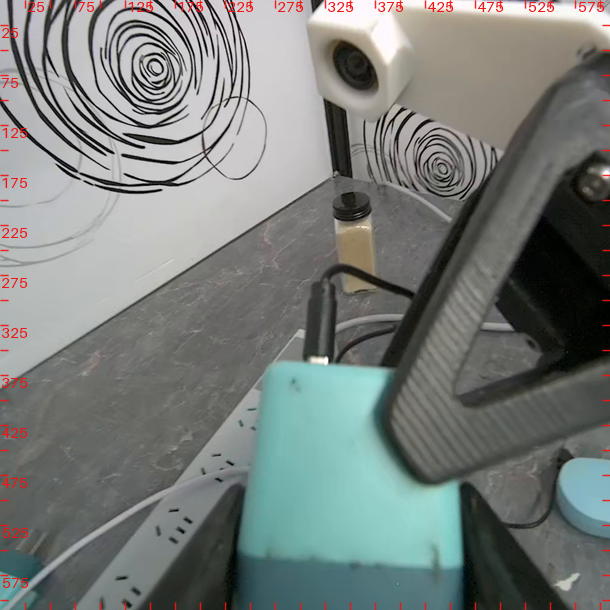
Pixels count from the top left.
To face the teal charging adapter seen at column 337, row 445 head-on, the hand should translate 0.2cm to the left and 2.3cm up.
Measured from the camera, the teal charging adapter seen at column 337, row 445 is 7.8cm away.
